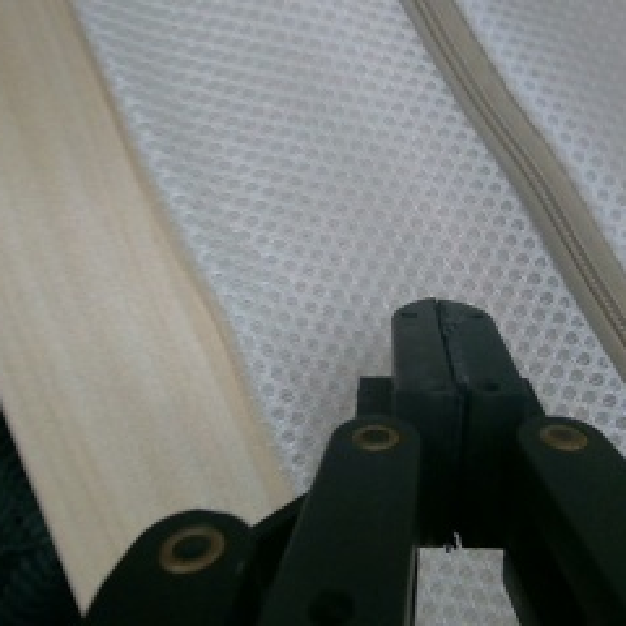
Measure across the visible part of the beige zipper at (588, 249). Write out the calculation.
Physical size ≈ 1.3 cm
Endpoints: (558, 268), (605, 240)
Size in pixels = sqrt((605 - 558)^2 + (268 - 240)^2) = 55 px
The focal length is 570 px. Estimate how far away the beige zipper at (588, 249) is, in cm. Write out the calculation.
Distance = focal length * physical size / size in pixels = 570 * 1.3 / 55 = 13.5 cm
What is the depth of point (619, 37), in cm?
14.4
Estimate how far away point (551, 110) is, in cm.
13.9
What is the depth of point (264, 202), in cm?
13.4
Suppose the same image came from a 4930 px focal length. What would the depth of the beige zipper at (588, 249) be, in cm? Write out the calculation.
Distance = focal length * physical size / size in pixels = 4930 * 1.3 / 55 = 116.5 cm
